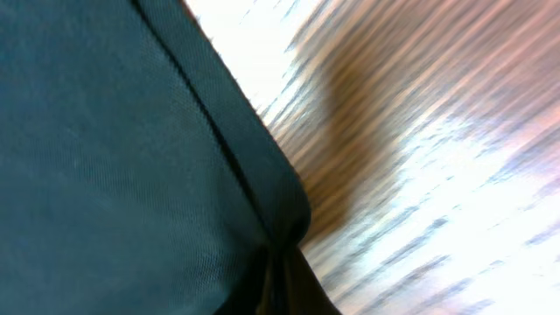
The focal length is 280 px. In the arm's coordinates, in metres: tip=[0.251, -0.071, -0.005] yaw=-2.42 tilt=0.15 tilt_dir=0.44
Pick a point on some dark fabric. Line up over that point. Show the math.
Dark fabric: pixel (154, 208)
Going straight down, the gripper lands at: (278, 252)
Error right in the picture ≈ -0.045 m
Error up in the picture ≈ 0.013 m
Picture right, in the arm's axes = (cos(yaw), sin(yaw)) = (cos(-2.42), sin(-2.42)) = (-0.751, -0.661)
Picture up, in the arm's axes = (-sin(yaw), cos(yaw)) = (0.661, -0.751)
Move = error right × picture right + error up × picture up = -0.045 × (-0.751, -0.661) + 0.013 × (0.661, -0.751) = (0.042, 0.020) m
New position = tip + move = (0.251, -0.071) + (0.042, 0.020) = (0.293, -0.051) m
Distance to move = √(0.042² + 0.020²) = 0.047 m
Already lined up (within 0.02 m)? 0.047 ≥ 0.02, so no
